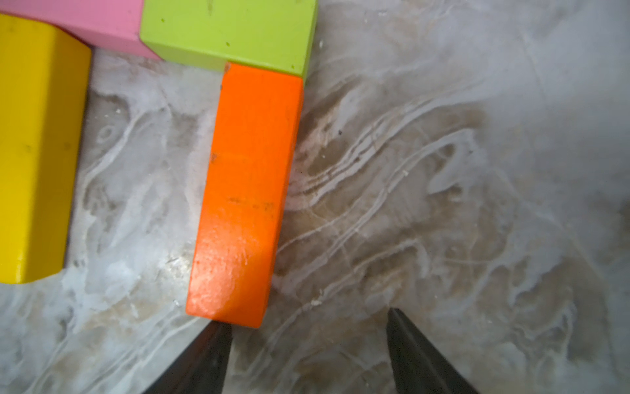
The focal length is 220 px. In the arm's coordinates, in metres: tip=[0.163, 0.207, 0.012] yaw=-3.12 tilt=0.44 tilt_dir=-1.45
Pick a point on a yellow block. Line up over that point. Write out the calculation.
Yellow block: pixel (57, 85)
Where the gripper would land: (312, 319)
Offset right in the image ≈ -0.094 m
Offset up in the image ≈ 0.088 m
Image right, in the arm's axes = (cos(yaw), sin(yaw)) = (cos(-3.12), sin(-3.12)) = (-1.000, -0.022)
Image up, in the arm's axes = (-sin(yaw), cos(yaw)) = (0.022, -1.000)
Move = offset right · image right + offset up · image up = -0.094 · (-1.000, -0.022) + 0.088 · (0.022, -1.000) = (0.096, -0.086) m
Target = tip + move = (0.163, 0.207) + (0.096, -0.086) = (0.259, 0.121) m
Distance to move = √(0.096² + (-0.086)²) = 0.129 m
Lined up before the move (within 0.02 m)? 0.129 ≥ 0.02, so no
